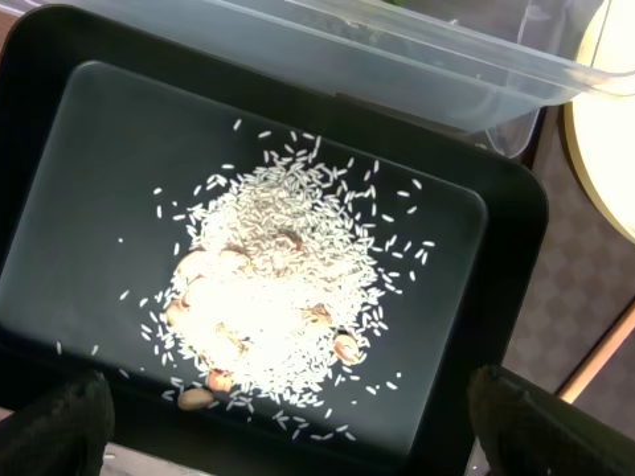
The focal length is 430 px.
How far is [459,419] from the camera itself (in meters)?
0.224

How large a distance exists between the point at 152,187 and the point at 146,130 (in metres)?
0.032

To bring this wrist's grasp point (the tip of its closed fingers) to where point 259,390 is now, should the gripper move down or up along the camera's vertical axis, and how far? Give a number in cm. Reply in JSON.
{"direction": "down", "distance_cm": 5.1}

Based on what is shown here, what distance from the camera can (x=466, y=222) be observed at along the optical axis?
249 millimetres

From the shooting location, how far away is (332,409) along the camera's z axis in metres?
0.240

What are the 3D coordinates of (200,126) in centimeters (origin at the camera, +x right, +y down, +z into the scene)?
(-6.5, -6.2, 23.4)

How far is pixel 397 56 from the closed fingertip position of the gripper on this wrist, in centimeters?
13.6

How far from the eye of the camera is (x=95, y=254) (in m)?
0.227

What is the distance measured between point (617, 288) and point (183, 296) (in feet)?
0.811

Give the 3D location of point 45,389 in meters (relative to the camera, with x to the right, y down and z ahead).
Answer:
(-0.141, 0.079, 0.211)

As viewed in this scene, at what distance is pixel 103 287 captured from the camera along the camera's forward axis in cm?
22.7

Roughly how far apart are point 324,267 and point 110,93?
0.152m

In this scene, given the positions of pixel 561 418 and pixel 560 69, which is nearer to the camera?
pixel 561 418

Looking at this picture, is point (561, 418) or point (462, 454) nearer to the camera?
point (561, 418)

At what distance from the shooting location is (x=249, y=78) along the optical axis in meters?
0.206

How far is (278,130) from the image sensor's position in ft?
0.781

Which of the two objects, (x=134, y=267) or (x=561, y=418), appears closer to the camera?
(x=561, y=418)

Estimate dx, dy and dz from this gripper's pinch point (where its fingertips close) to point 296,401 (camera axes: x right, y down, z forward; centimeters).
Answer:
(-0.4, 5.7, 14.3)

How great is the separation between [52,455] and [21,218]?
199 mm

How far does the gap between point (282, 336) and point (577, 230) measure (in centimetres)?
17.9

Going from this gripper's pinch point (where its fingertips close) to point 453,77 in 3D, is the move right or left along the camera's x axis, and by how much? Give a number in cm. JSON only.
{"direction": "right", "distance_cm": 6.1}

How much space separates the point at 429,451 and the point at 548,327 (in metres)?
0.098

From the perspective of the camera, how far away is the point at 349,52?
178mm

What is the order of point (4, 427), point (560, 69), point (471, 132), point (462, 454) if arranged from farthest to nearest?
point (471, 132) > point (462, 454) > point (560, 69) > point (4, 427)

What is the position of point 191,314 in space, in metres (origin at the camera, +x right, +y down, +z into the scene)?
(-0.069, 0.041, 0.228)

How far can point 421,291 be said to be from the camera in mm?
246

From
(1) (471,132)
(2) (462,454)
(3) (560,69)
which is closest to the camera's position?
(3) (560,69)
